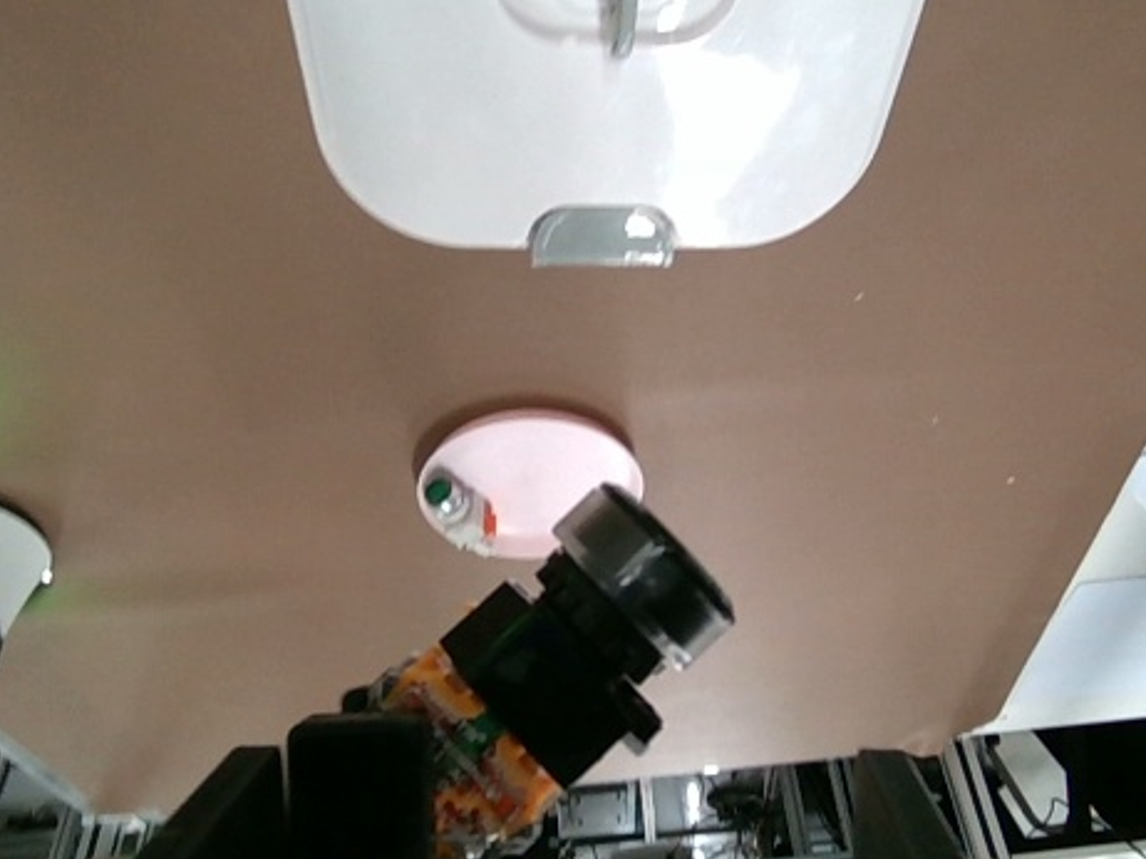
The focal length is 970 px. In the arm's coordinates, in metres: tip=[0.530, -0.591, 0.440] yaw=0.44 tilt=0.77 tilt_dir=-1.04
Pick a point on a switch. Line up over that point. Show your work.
Switch: at (604, 239)
Spot straight below the gripper: (527, 20)
Offset right in the image ≈ 0.024 m
Offset up in the image ≈ -0.099 m
Image right, in the arm's axes = (cos(yaw), sin(yaw)) = (cos(0.44), sin(0.44)) = (0.905, 0.426)
Image up, in the arm's axes = (-sin(yaw), cos(yaw)) = (-0.426, 0.905)
Move = offset right * image right + offset up * image up = 0.024 * (0.905, 0.426) + (-0.099) * (-0.426, 0.905) = (0.064, -0.079) m
New position = tip + move = (0.530, -0.591) + (0.064, -0.079) = (0.594, -0.670) m
Distance to move = sqrt(0.064^2 + (-0.079)^2) = 0.102 m
Already lined up (within 0.02 m)? 0.102 >= 0.02, so no
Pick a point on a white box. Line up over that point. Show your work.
White box: at (613, 107)
Spot straight below the gripper: (527, 20)
Offset right in the image ≈ 0.031 m
Offset up in the image ≈ -0.037 m
Image right, in the arm's axes = (cos(yaw), sin(yaw)) = (cos(0.44), sin(0.44)) = (0.905, 0.426)
Image up, in the arm's axes = (-sin(yaw), cos(yaw)) = (-0.426, 0.905)
Move = offset right * image right + offset up * image up = 0.031 * (0.905, 0.426) + (-0.037) * (-0.426, 0.905) = (0.044, -0.020) m
New position = tip + move = (0.530, -0.591) + (0.044, -0.020) = (0.574, -0.611) m
Distance to move = sqrt(0.044^2 + (-0.020)^2) = 0.048 m
Already lined up (within 0.02 m)? 0.048 >= 0.02, so no
